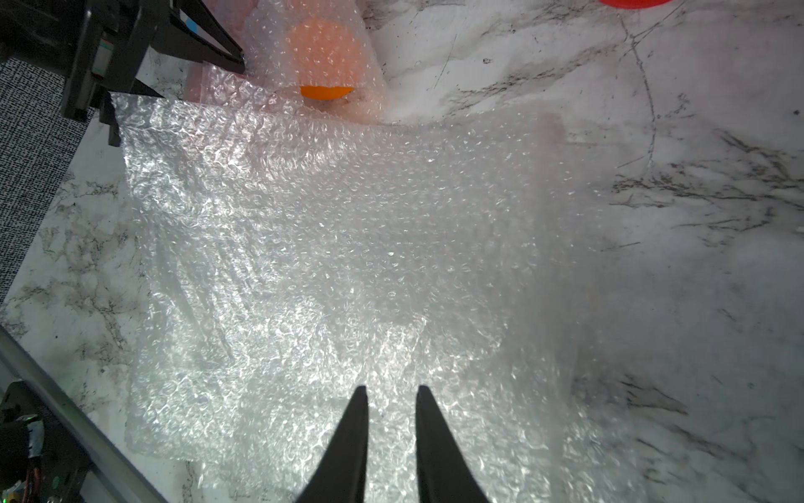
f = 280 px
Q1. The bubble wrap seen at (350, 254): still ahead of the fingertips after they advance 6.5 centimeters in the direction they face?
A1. yes

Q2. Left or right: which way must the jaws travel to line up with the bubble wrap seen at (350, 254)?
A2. The bubble wrap seen at (350, 254) lies to the gripper's left.

